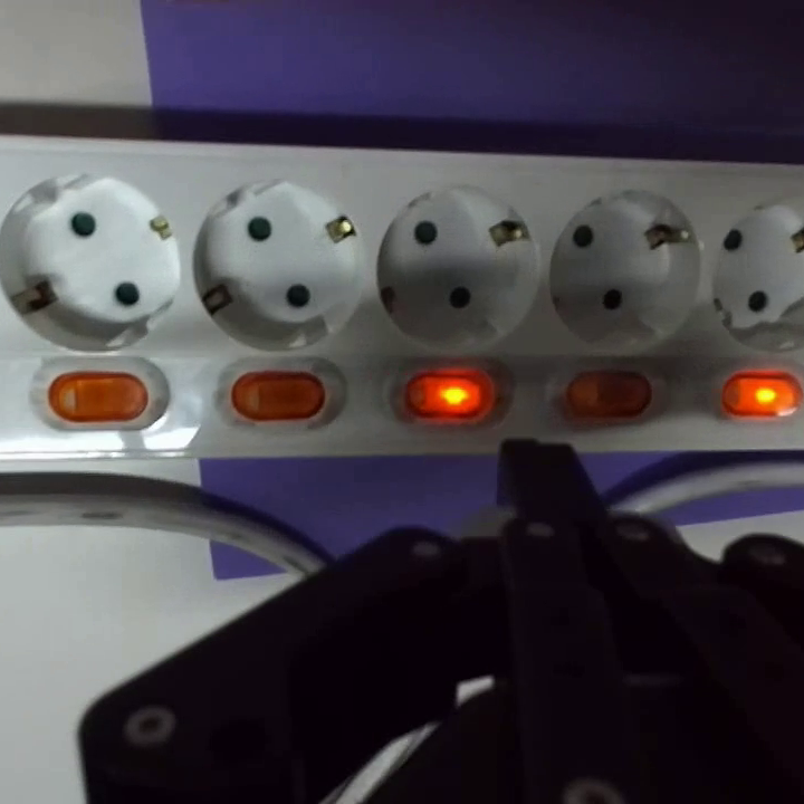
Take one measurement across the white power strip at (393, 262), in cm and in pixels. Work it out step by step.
True span ≈ 7.2 cm
Edges: (393, 152), (393, 452)
Apparent span = 452 − 152 = 300 px
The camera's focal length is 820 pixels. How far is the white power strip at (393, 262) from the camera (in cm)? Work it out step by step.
Depth = focal length × true span ÷ apparent span = 820 × 7.2 ÷ 300 = 19.7 cm
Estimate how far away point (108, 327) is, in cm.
19.9
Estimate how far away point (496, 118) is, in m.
0.227
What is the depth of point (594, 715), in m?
0.080
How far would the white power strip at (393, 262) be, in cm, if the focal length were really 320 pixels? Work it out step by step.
Depth = focal length × true span ÷ apparent span = 320 × 7.2 ÷ 300 = 7.7 cm
